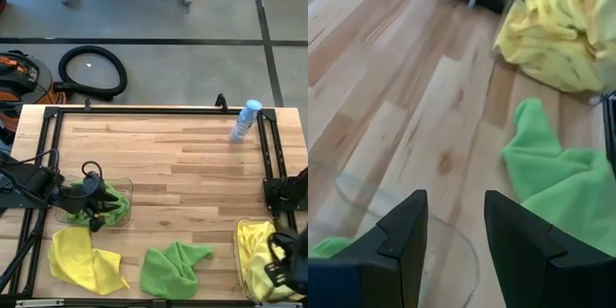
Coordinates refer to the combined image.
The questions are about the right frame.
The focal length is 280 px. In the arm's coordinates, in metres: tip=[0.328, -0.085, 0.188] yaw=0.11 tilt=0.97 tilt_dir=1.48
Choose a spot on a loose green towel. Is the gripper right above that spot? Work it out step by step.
Loose green towel: pixel (569, 179)
Spot straight below the gripper: (386, 285)
Error right in the picture ≈ 0.206 m
Error up in the picture ≈ 0.122 m
Picture right, in the arm's axes = (cos(yaw), sin(yaw)) = (cos(0.11), sin(0.11)) = (0.994, 0.110)
Picture up, in the arm's axes = (-sin(yaw), cos(yaw)) = (-0.110, 0.994)
Move = error right × picture right + error up × picture up = 0.206 × (0.994, 0.110) + 0.122 × (-0.110, 0.994) = (0.191, 0.144) m
Goal = tip + move = (0.328, -0.085) + (0.191, 0.144) = (0.519, 0.059) m
Length of the move = √(0.191² + 0.144²) = 0.239 m
Lined up (within 0.02 m)? 0.239 ≥ 0.02, so no
